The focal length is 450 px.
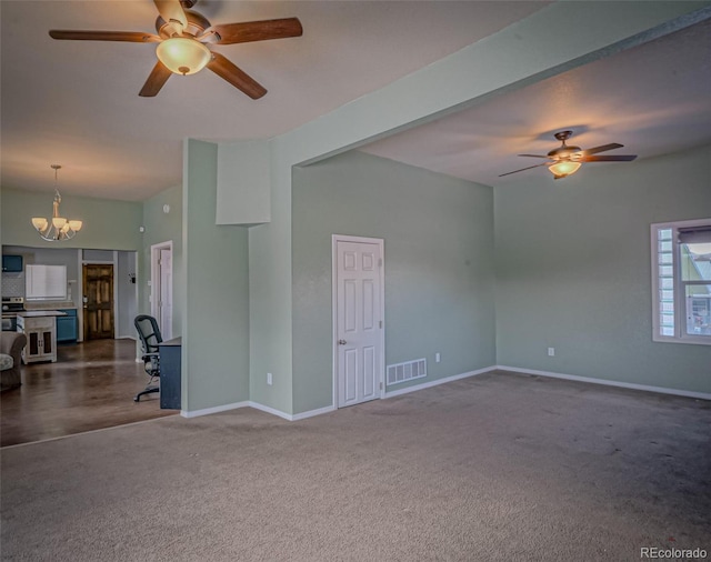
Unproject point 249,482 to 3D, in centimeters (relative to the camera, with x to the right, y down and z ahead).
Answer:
(-75, 142, 314)

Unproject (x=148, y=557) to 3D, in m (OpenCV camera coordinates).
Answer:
(-1.06, 1.42, 2.28)

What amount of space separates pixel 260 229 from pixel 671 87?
403 cm

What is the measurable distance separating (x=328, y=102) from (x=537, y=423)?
3.63 m

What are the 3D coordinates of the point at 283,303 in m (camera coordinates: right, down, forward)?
(-0.75, 0.24, 4.69)

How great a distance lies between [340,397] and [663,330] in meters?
4.16

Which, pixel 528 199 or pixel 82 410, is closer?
pixel 82 410

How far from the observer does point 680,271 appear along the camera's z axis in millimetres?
5500

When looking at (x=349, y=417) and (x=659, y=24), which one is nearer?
(x=659, y=24)

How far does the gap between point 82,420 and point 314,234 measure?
306 cm

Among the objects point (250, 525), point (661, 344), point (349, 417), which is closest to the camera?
point (250, 525)

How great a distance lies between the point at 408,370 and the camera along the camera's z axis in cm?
576

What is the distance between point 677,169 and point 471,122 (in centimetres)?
306

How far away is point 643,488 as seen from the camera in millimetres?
3002

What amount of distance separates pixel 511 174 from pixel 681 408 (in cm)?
361

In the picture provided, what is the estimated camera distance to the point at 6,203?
7109mm

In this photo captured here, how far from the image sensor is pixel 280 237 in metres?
4.76

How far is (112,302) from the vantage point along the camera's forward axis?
11.5m

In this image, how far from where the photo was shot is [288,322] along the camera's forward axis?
463cm

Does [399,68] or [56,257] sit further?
[56,257]

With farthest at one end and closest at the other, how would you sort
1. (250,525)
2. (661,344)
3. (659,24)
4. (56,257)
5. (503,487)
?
(56,257) > (661,344) > (503,487) > (250,525) > (659,24)

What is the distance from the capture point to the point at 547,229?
21.9 feet

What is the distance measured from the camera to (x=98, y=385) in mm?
6121
